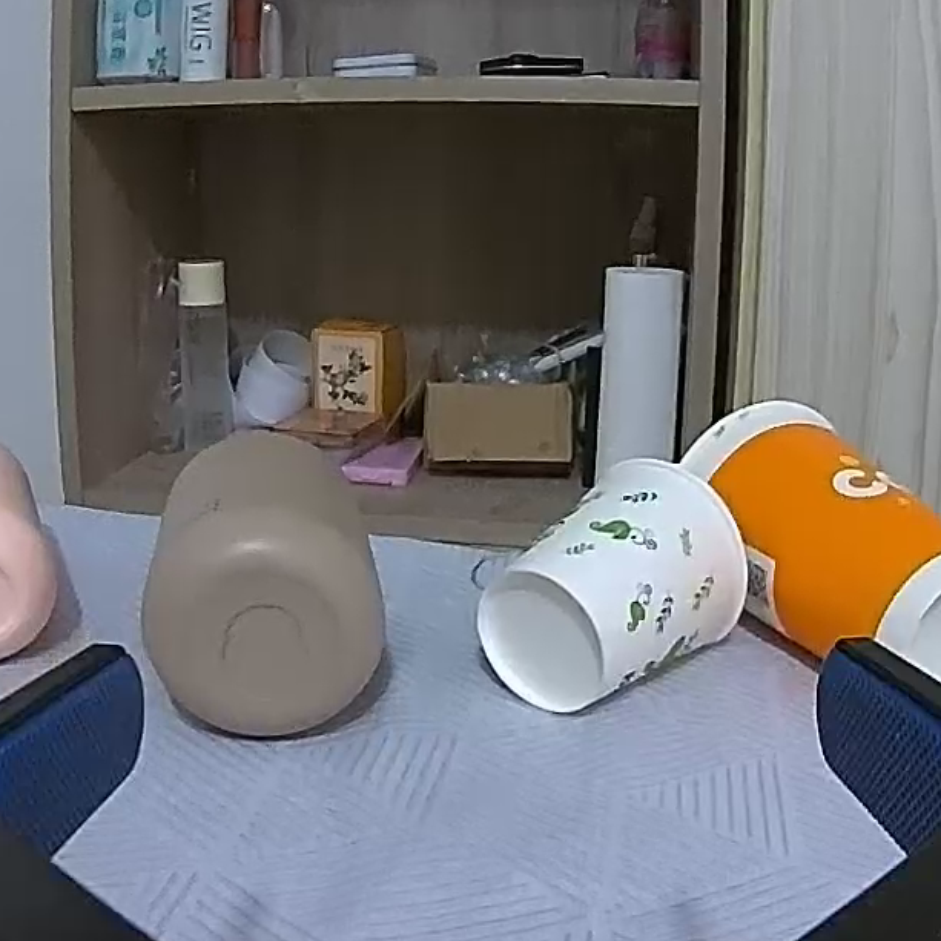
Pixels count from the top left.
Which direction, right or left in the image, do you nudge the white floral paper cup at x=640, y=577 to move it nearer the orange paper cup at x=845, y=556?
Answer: Right.
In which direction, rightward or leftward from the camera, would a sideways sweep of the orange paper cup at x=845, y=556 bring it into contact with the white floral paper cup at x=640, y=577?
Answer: Leftward.
